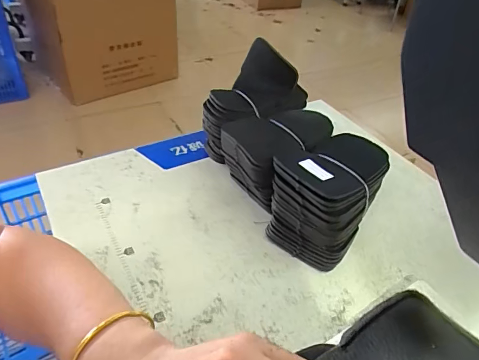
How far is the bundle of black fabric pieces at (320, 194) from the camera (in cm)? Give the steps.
Endpoints: (349, 133), (288, 253)
Actual size ≈ 17.1 cm
Size in the image = √((349 - 288)² + (253 - 133)²) = 135 px
Focal length ≈ 390 px
Distance from the camera = focal length · actual size / size in the image = 390 · 17.1 / 135 = 49.4 cm
